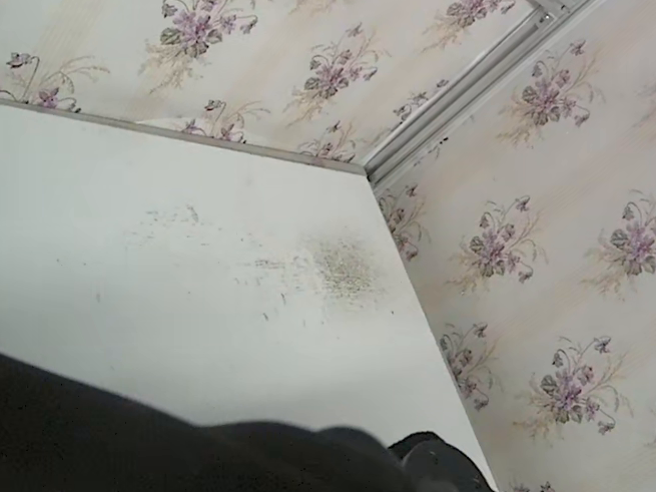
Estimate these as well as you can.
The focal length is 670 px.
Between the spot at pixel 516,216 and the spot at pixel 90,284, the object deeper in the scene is the spot at pixel 516,216.
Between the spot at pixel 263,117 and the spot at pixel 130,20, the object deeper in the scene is the spot at pixel 263,117.
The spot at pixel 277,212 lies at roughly 86 cm from the camera.
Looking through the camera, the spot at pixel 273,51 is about 81 cm away.
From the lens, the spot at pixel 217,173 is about 82 cm away.
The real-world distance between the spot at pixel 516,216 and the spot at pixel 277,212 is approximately 35 cm.
